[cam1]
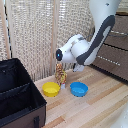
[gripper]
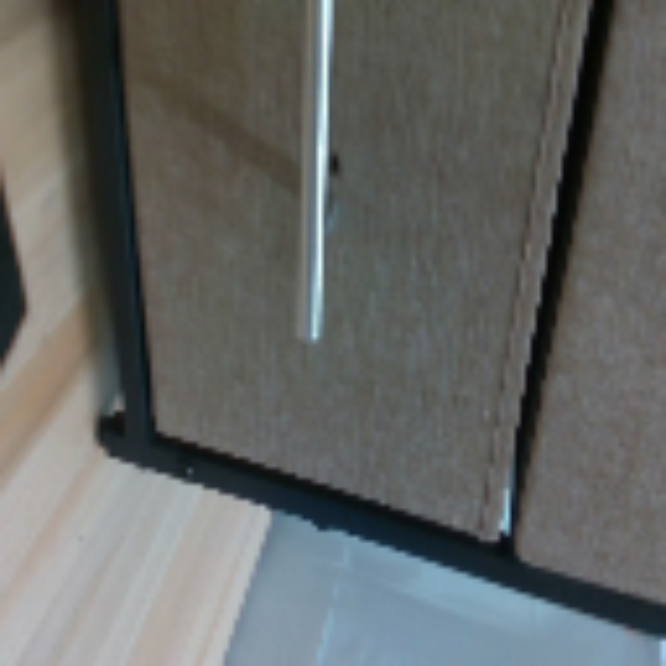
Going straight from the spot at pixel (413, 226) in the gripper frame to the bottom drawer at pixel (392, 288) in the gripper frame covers 1.1 in.
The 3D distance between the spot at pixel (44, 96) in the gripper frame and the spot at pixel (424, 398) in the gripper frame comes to 9.0 in.
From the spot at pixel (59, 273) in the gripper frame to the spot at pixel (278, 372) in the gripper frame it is 5.2 in.
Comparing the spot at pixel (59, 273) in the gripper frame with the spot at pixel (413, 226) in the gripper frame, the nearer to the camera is the spot at pixel (413, 226) in the gripper frame.
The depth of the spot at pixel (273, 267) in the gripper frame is 12.7 in.
